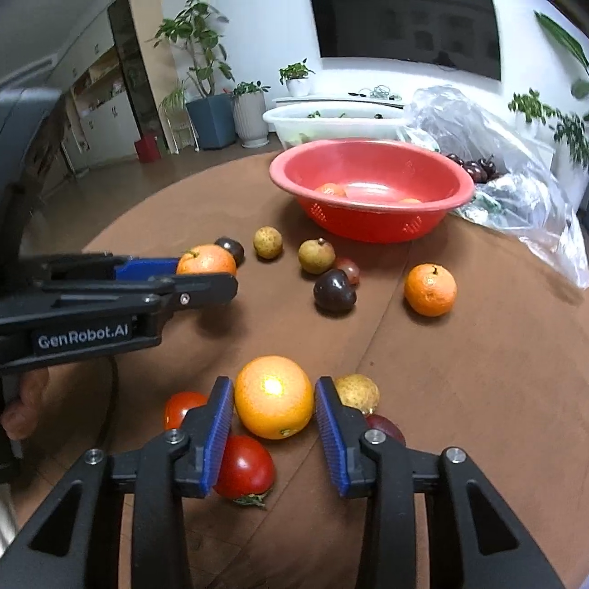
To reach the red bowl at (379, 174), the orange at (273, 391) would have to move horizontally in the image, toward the right.
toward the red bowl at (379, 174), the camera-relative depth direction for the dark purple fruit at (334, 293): farther
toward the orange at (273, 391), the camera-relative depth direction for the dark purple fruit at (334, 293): closer
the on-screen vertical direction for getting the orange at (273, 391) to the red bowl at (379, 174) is up
